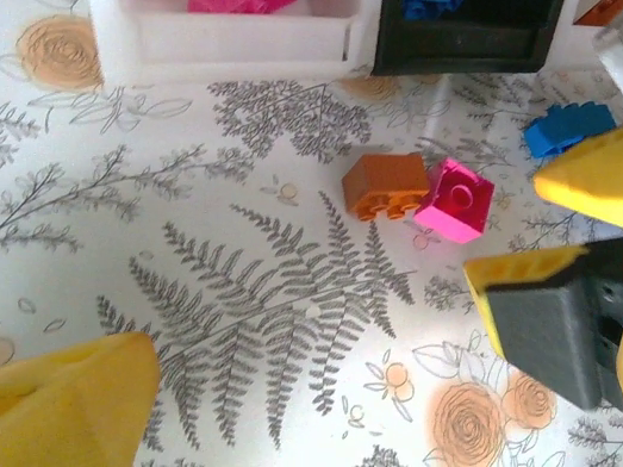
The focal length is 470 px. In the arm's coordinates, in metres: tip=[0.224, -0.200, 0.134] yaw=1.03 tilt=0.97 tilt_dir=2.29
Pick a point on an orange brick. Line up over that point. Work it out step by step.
Orange brick: at (385, 185)
Where the gripper would land: (269, 379)
Error right in the picture ~ 0.038 m
Error up in the picture ~ 0.080 m
Picture right, in the arm's axes = (cos(yaw), sin(yaw)) = (cos(1.03), sin(1.03)) = (0.515, 0.857)
Picture up, in the arm's axes = (-sin(yaw), cos(yaw)) = (-0.857, 0.515)
Move = error right * picture right + error up * picture up = 0.038 * (0.515, 0.857) + 0.080 * (-0.857, 0.515) = (-0.049, 0.074) m
Target = tip + move = (0.224, -0.200) + (-0.049, 0.074) = (0.175, -0.126) m
Length of the move = sqrt((-0.049)**2 + 0.074**2) = 0.089 m
Already lined up (within 0.02 m)? 0.089 >= 0.02, so no
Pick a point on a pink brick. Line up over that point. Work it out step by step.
Pink brick: at (458, 200)
Where the gripper would land: (269, 379)
Error right in the picture ~ 0.084 m
Error up in the picture ~ 0.084 m
Picture right, in the arm's axes = (cos(yaw), sin(yaw)) = (cos(1.03), sin(1.03)) = (0.515, 0.857)
Picture up, in the arm's axes = (-sin(yaw), cos(yaw)) = (-0.857, 0.515)
Move = error right * picture right + error up * picture up = 0.084 * (0.515, 0.857) + 0.084 * (-0.857, 0.515) = (-0.029, 0.115) m
Target = tip + move = (0.224, -0.200) + (-0.029, 0.115) = (0.195, -0.085) m
Length of the move = sqrt((-0.029)**2 + 0.115**2) = 0.119 m
Already lined up (within 0.02 m)? 0.119 >= 0.02, so no
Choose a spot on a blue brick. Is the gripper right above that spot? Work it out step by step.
Blue brick: at (568, 128)
Where the gripper would land: (269, 379)
Error right in the picture ~ 0.158 m
Error up in the picture ~ 0.138 m
Picture right, in the arm's axes = (cos(yaw), sin(yaw)) = (cos(1.03), sin(1.03)) = (0.515, 0.857)
Picture up, in the arm's axes = (-sin(yaw), cos(yaw)) = (-0.857, 0.515)
Move = error right * picture right + error up * picture up = 0.158 * (0.515, 0.857) + 0.138 * (-0.857, 0.515) = (-0.037, 0.206) m
Target = tip + move = (0.224, -0.200) + (-0.037, 0.206) = (0.187, 0.006) m
Length of the move = sqrt((-0.037)**2 + 0.206**2) = 0.209 m
Lined up (within 0.02 m)? 0.209 >= 0.02, so no
